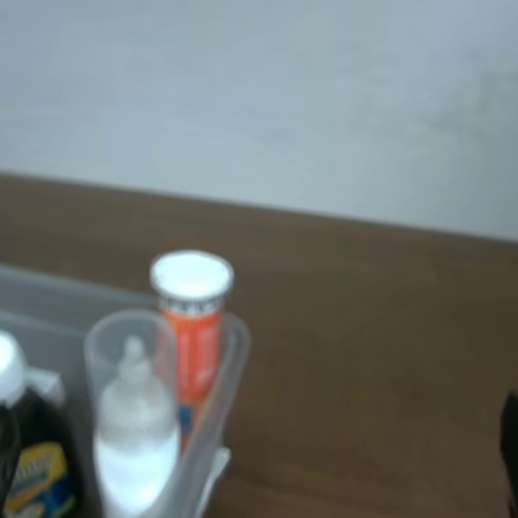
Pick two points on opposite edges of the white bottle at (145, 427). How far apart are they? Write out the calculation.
Real size ≈ 3.1 cm
Edge pixels: (97, 427), (179, 427)
Size in the image = 179 - 97 = 82 px
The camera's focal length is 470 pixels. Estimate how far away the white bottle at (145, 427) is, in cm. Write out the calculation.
Distance from the camera = focal length * real size / size in the image = 470 * 3.1 / 82 = 17.8 cm
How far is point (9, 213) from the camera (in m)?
0.571
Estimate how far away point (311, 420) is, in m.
0.317
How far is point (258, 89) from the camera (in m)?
0.564
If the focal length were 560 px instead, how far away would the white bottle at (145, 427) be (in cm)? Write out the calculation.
Distance from the camera = focal length * real size / size in the image = 560 * 3.1 / 82 = 21.2 cm
